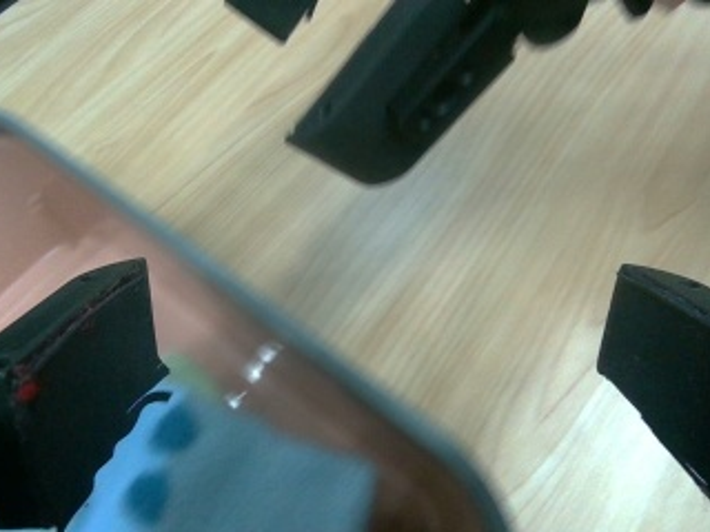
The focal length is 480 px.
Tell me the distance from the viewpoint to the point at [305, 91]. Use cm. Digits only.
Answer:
29.9
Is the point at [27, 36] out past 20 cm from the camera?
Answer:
yes
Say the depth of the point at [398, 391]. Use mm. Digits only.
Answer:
211
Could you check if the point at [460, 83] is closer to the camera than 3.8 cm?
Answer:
no
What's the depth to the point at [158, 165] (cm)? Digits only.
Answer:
28.2
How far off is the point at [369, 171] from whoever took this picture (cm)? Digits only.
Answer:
9.8
